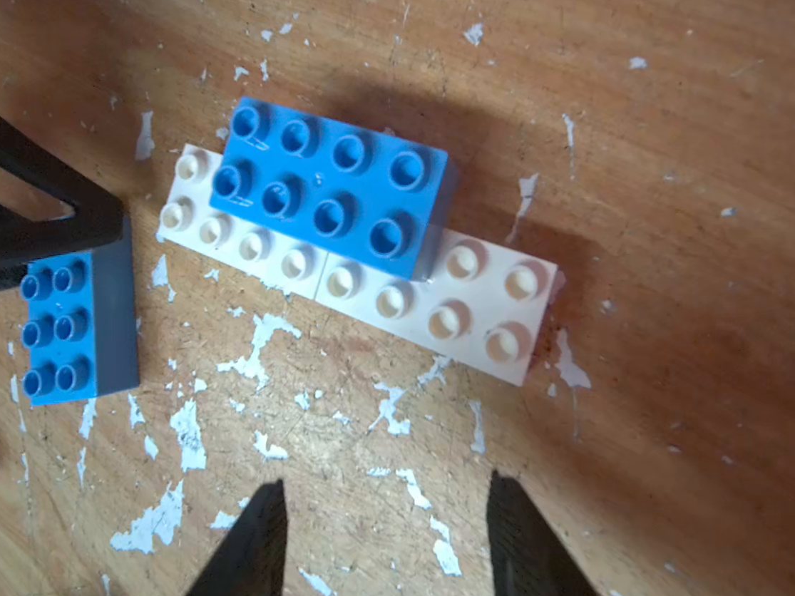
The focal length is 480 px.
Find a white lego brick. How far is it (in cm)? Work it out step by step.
Pixel: (470, 314)
Edges: (329, 256), (539, 325)
Size in the image = √((539 − 329)² + (325 − 256)²) = 221 px
Actual size ≈ 6.4 cm
Depth = focal length × actual size ÷ size in the image = 480 × 6.4 ÷ 221 = 13.9 cm
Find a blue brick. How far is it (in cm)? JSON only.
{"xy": [341, 186], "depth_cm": 13.0}
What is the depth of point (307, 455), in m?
0.166
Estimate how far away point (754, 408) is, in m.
0.129
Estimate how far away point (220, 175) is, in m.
0.140
